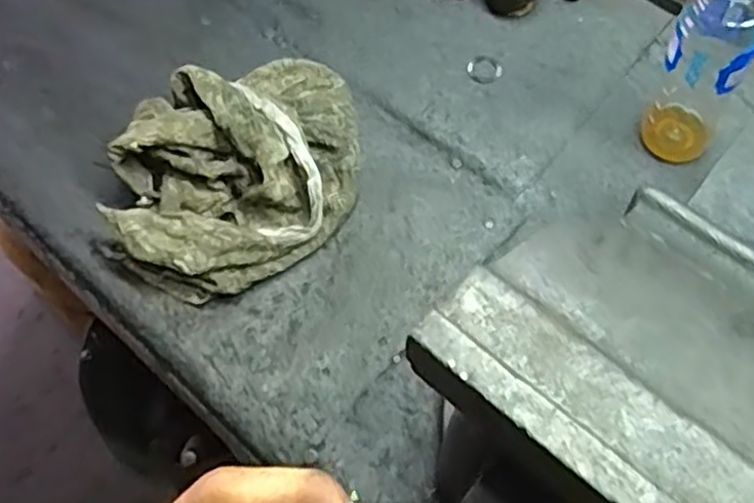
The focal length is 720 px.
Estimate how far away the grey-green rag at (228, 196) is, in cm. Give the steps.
Endpoints: (96, 204), (354, 204)
Actual size ≈ 21.8 cm
Apparent size = 354 - 96 = 258 px
Distance from the camera = focal length · actual size / apparent size = 720 · 21.8 / 258 = 60.8 cm
